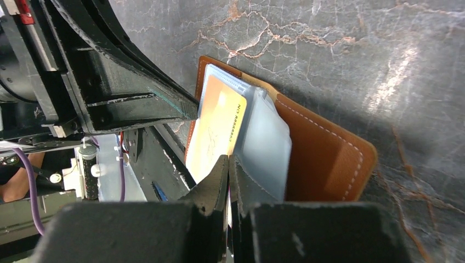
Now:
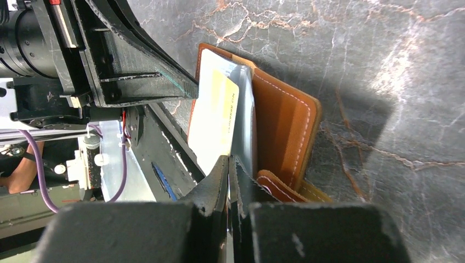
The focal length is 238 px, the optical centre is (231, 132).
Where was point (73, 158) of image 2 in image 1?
[69, 166]
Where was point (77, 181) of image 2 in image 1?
[74, 190]
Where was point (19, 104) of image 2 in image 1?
[5, 123]
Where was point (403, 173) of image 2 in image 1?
out of view
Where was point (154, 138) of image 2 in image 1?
[155, 156]
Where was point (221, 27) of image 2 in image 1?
[233, 40]
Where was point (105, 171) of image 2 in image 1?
[102, 183]
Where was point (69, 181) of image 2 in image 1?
[66, 189]
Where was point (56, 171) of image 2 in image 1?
[51, 180]
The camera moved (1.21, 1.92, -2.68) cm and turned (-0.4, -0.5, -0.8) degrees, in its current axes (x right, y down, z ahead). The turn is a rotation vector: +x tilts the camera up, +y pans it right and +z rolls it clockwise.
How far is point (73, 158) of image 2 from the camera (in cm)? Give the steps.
Same point in image 1: (69, 166)
Lens distortion: small
Corrected for the turn = (69, 166) rotated by (0.4, 0.5, 0.8) degrees = (72, 162)
Shift in y = 162 − 158 = 4 px, too small to triangulate
Depth by eye ≈ 129.9 cm
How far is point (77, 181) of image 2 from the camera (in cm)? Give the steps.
Same point in image 1: (74, 190)
Lens distortion: small
Corrected for the turn = (74, 190) rotated by (0.4, 0.5, 0.8) degrees = (76, 186)
Shift in y = 186 − 181 = 5 px, too small to triangulate
Depth by eye ≈ 130.7 cm
